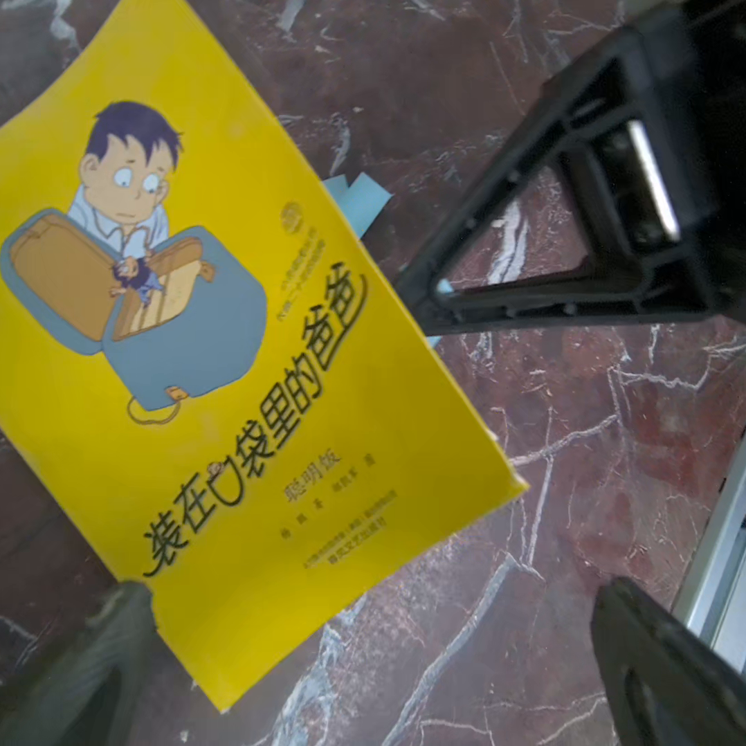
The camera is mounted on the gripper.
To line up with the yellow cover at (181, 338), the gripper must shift left.
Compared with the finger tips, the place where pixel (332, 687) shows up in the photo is lower.
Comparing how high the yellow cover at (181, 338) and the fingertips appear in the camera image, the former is higher.
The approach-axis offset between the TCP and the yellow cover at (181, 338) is 87 mm.
